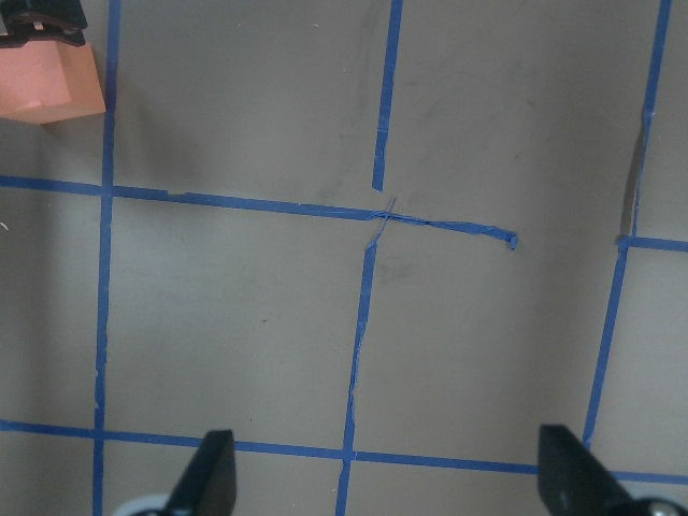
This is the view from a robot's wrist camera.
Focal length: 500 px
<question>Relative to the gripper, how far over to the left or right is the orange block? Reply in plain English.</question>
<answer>Close to 24.2 centimetres left.</answer>
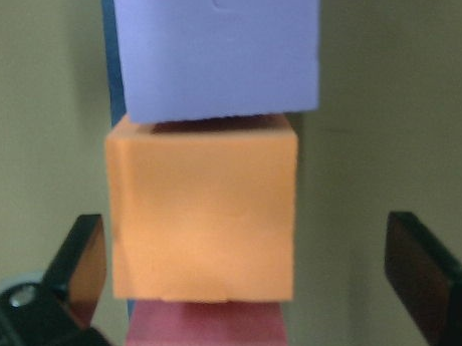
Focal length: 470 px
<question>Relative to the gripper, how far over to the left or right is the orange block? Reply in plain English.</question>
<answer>Close to 1.3 centimetres left.</answer>
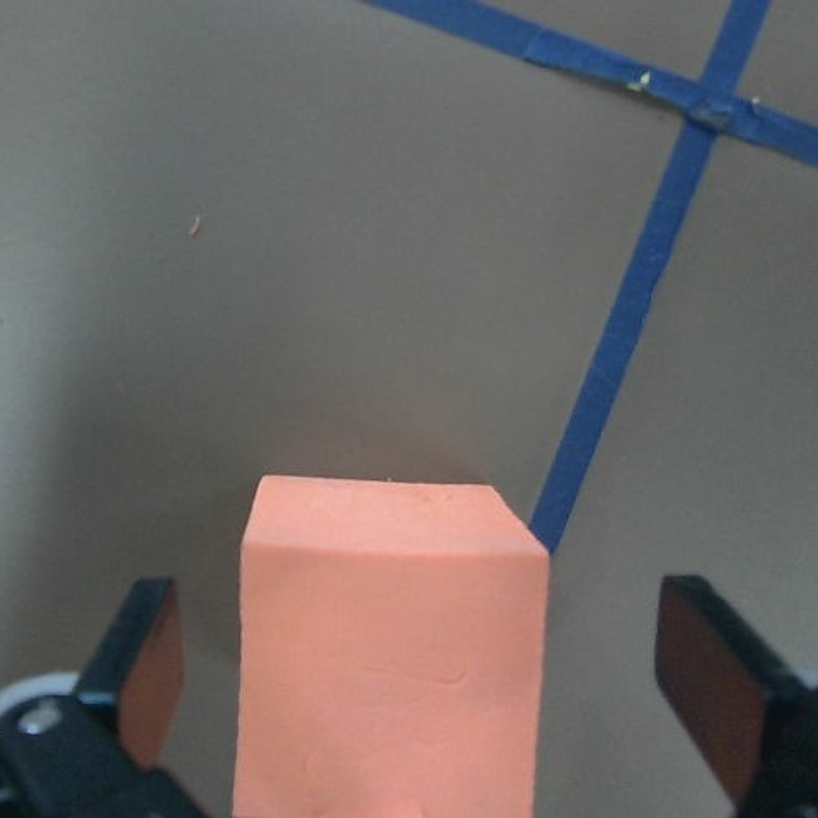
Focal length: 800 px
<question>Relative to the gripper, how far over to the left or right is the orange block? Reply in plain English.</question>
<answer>Close to 0.4 centimetres left.</answer>
